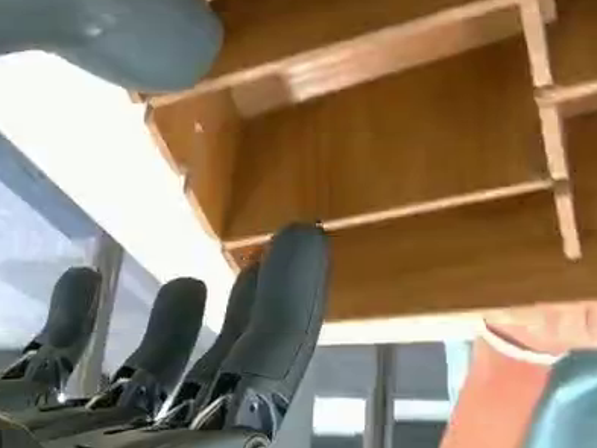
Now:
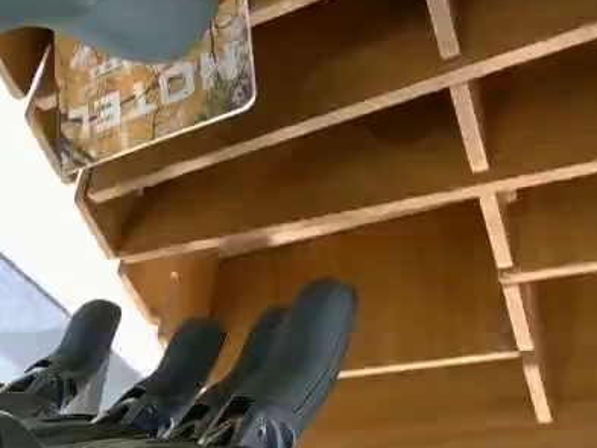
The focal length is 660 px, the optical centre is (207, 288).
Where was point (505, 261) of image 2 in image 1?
[542, 78]
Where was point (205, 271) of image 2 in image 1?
[228, 126]
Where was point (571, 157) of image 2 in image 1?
out of view
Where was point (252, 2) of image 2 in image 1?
out of view
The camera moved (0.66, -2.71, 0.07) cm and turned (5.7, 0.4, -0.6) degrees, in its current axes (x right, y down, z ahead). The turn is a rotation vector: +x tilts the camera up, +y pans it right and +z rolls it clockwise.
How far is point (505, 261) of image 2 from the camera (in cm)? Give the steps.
Match in image 1: (542, 78)
Lens distortion: small
With the camera's turn undone = (542, 78) rotated by (-5.7, -0.4, 0.6) degrees = (530, 152)
Shift in y = 152 - 261 = -109 px
Pixels from centre = 152 - 288 = -136 px
Depth = (focal length * move down - pixels from centre * move ahead) / shift = (660 * (-2.71) - (-136) * 0.07) / (-109) = (-1788.6 - (-9.52)) / (-109) = -1779.08 / (-109) = 16.3 cm
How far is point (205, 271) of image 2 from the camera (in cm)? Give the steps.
Match in image 1: (228, 126)
Lens distortion: small
With the camera's turn undone = (228, 126) rotated by (-5.7, -0.4, 0.6) degrees = (224, 194)
Shift in y = 194 - 271 = -77 px
Pixels from centre = 194 - 288 = -94 px
Depth = (focal length * move down - pixels from centre * move ahead) / shift = (660 * (-2.71) - (-94) * 0.07) / (-77) = (-1788.6 - (-6.58)) / (-77) = -1782.02 / (-77) = 23.1 cm
